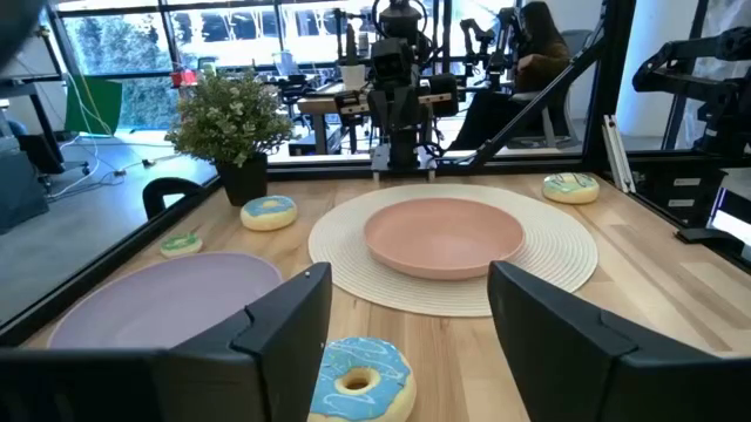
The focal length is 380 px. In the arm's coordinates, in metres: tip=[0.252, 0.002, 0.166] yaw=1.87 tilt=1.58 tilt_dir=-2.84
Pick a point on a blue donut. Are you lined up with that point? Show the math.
Blue donut: pixel (358, 378)
Going straight down, the gripper lands: below the image
Gap right in the image ≈ -0.030 m
Gap up in the image ≈ 0.115 m
Image right, in the arm's axes = (cos(yaw), sin(yaw)) = (cos(1.87), sin(1.87)) = (-0.295, 0.956)
Image up, in the arm's axes = (-sin(yaw), cos(yaw)) = (-0.956, -0.295)
Move = gap right × image right + gap up × image up = -0.030 × (-0.295, 0.956) + 0.115 × (-0.956, -0.295) = (-0.101, -0.063) m
Target = tip + move = (0.252, 0.002) + (-0.101, -0.063) = (0.151, -0.061) m
Distance to move = √((-0.101)² + (-0.063)²) = 0.119 m
Lined up (within 0.02 m)? 0.119 ≥ 0.02, so no
